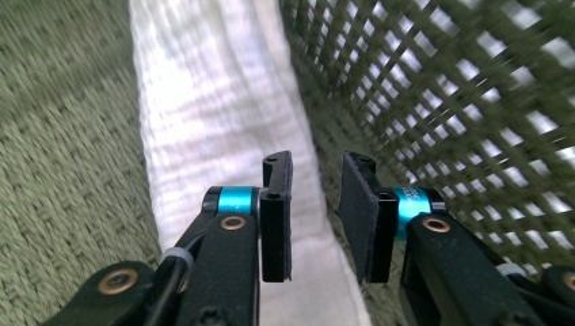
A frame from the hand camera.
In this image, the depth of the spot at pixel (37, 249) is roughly 13.8 centimeters.
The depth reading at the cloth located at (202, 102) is 13.0 centimeters.
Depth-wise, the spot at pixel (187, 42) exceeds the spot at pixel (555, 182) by 3.6 centimeters.
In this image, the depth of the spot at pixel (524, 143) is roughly 9.1 centimeters.
